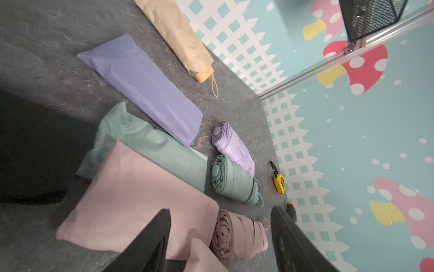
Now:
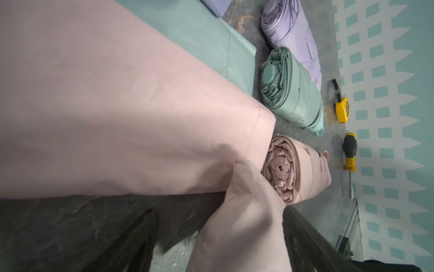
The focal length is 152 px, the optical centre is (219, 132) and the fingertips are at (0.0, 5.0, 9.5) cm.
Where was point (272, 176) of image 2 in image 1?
[218, 241]
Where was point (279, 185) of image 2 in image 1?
[222, 247]
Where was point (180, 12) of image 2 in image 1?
[166, 148]
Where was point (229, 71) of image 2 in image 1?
[191, 173]
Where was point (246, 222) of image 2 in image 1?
out of view
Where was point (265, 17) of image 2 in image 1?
[214, 136]
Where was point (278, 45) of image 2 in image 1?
[221, 151]
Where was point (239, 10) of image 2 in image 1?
[199, 135]
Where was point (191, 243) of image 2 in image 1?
out of view
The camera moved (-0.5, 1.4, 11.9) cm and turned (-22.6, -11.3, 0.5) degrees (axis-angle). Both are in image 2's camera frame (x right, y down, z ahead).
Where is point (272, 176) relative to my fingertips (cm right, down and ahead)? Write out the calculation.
In image 1: (218, 241)
Lens distortion: small
With the camera's turn undone = (218, 241) rotated by (22.6, 11.3, -0.5) degrees = (247, 168)
Shift in x = 247 - 272 = -25 px
Pixels from centre = 247 - 219 = 28 px
Depth = (focal length × move right - pixels from centre × move ahead) / shift = (152 × (-0.5) - 28 × 11.9) / (-25) = (-76 - 333.2) / (-25) = -409.2 / (-25) = 16.4 cm
Right of the camera ≈ 5.7 cm
Down from the camera ≈ 4.5 cm
From the fingertips = (right, down, depth) - fingertips = (5.7, 4.5, 16.4) - (0.0, 5.0, 9.5) = (5.7, -0.5, 6.9) cm
Between the fingers? no
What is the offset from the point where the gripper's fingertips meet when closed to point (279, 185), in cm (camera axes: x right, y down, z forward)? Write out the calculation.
In image 1: (222, 247)
Lens distortion: small
With the camera's turn undone = (222, 247) rotated by (22.6, 11.3, -0.5) degrees = (250, 172)
Shift in x = 250 - 279 = -29 px
Pixels from centre = 250 - 219 = 31 px
Depth = (focal length × move right - pixels from centre × move ahead) / shift = (152 × (-0.5) - 31 × 11.9) / (-29) = (-76 - 368.9) / (-29) = -444.9 / (-29) = 15.3 cm
Right of the camera ≈ 6.1 cm
Down from the camera ≈ 5.0 cm
From the fingertips = (right, down, depth) - fingertips = (6.1, 5.0, 15.3) - (0.0, 5.0, 9.5) = (6.1, 0.0, 5.8) cm
Between the fingers? no
